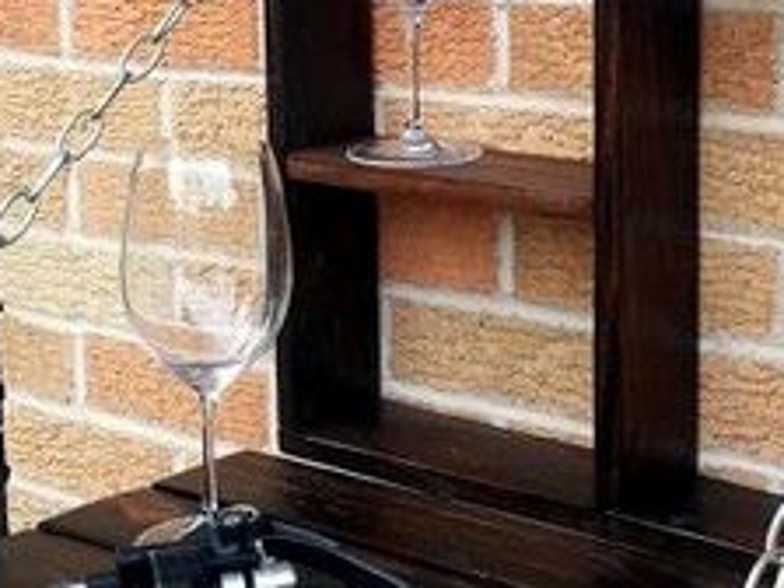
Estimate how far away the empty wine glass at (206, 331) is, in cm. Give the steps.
Opposite edges: (204, 151), (204, 516)
Actual span ≈ 23.3 cm
Span in pixels = 516 - 151 = 365 px
Focal length ≈ 2130 px
Depth = focal length · actual span / span in pixels = 2130 · 23.3 / 365 = 136.0 cm
